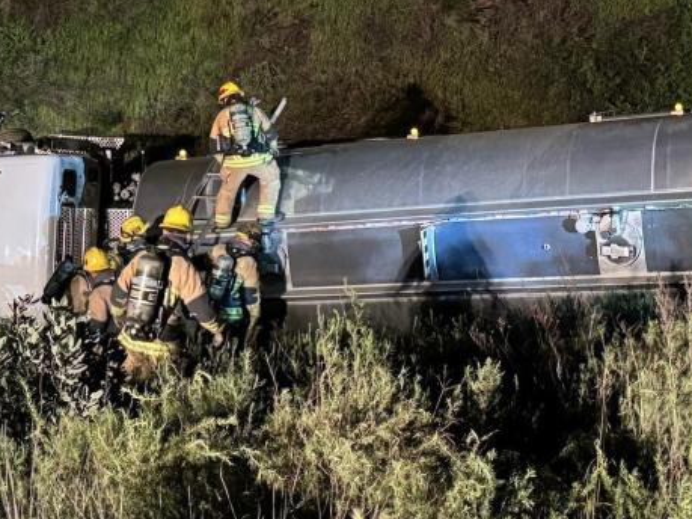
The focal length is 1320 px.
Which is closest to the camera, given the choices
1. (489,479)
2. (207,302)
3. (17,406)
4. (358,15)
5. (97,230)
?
(489,479)

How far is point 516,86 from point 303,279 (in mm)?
4224

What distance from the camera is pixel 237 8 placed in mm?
16234

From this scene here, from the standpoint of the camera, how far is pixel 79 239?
1268 cm

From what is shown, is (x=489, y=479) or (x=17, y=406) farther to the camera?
(x=17, y=406)

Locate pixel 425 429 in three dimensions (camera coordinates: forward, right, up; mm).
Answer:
(6798, 412, -872)

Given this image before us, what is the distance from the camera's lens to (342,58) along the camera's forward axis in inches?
603

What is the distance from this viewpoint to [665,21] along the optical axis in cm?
1386

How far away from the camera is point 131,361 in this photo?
10583 millimetres

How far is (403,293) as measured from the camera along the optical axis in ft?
35.5

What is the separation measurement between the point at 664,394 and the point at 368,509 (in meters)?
1.68

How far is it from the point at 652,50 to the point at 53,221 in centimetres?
638

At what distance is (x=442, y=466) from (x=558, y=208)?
13.7 feet

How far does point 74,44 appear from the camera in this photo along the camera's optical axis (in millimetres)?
16894

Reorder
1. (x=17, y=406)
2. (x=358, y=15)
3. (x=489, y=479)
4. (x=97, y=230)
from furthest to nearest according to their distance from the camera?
(x=358, y=15) → (x=97, y=230) → (x=17, y=406) → (x=489, y=479)

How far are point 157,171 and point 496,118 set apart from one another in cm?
388

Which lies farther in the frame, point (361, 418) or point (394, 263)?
point (394, 263)

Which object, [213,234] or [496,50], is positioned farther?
[496,50]

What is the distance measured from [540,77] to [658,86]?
1330 mm

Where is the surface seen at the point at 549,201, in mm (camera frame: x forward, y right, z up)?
(10263, 1595, 455)

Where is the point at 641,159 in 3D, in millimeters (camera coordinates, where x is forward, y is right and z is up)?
(10023, 2269, 770)

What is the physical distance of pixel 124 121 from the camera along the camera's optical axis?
16143mm

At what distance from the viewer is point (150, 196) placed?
1255 cm
